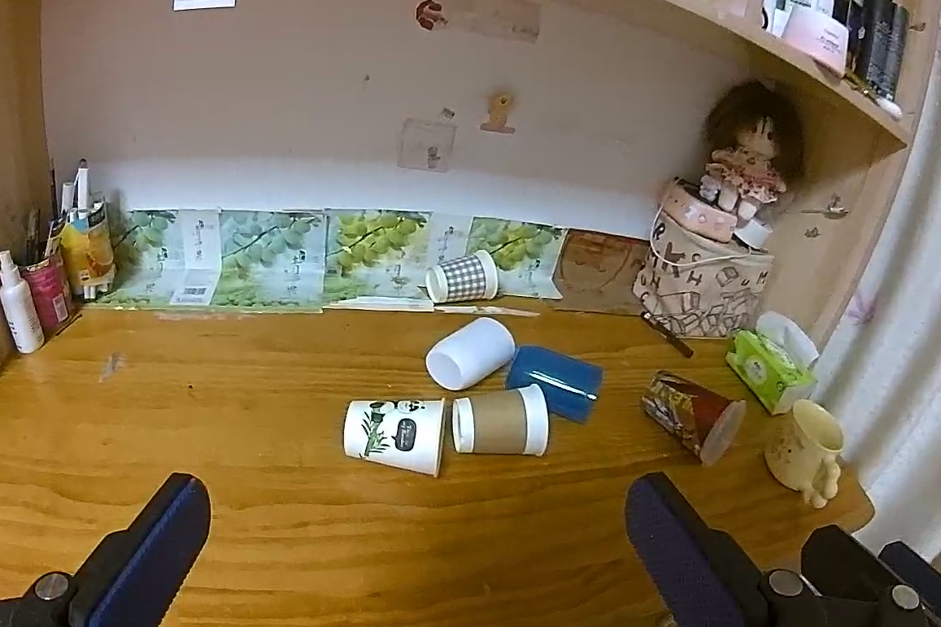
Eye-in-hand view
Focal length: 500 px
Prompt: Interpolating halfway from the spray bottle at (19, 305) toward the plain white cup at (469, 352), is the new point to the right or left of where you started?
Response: right

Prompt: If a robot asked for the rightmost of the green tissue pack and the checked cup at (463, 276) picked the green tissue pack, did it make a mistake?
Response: no

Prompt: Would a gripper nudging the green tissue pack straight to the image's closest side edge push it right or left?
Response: right

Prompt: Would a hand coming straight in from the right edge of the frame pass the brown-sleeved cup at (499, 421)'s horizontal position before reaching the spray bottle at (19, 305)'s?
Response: yes

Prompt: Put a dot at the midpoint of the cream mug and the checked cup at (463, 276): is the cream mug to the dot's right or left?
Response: right

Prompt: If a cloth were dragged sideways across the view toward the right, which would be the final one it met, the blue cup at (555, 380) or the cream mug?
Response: the cream mug

